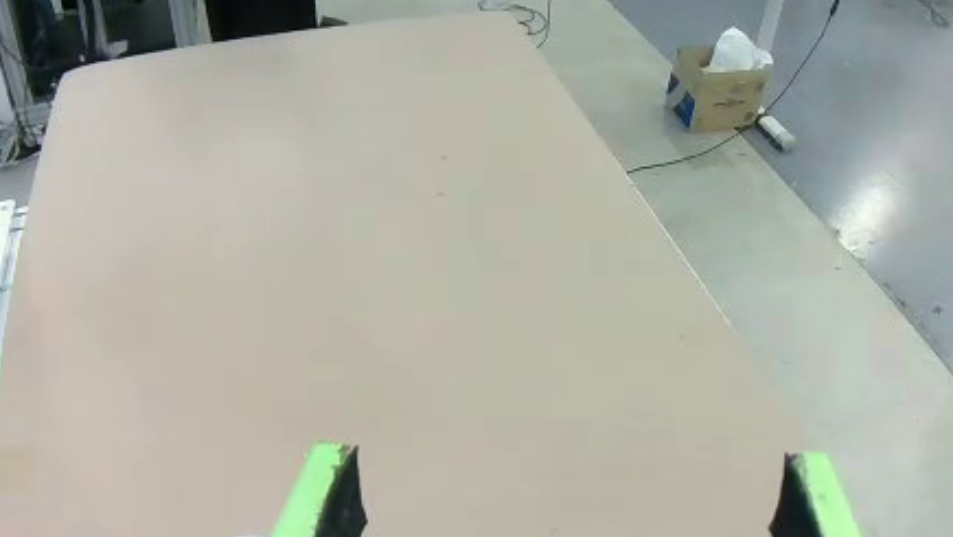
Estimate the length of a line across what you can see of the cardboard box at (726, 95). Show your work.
Actual size ≈ 31.9 cm
Edge pixels: (672, 79), (760, 106)
Apparent size = √((760 − 672)² + (106 − 79)²) = 92 px
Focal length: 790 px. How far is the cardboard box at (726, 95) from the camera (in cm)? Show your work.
Distance = focal length × actual size / apparent size = 790 × 31.9 / 92 = 273.9 cm
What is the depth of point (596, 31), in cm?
316.0
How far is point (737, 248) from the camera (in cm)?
218.0
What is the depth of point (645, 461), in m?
0.544
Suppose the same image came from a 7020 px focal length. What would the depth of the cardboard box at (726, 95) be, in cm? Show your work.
Distance = focal length × actual size / apparent size = 7020 × 31.9 / 92 = 2434.1 cm
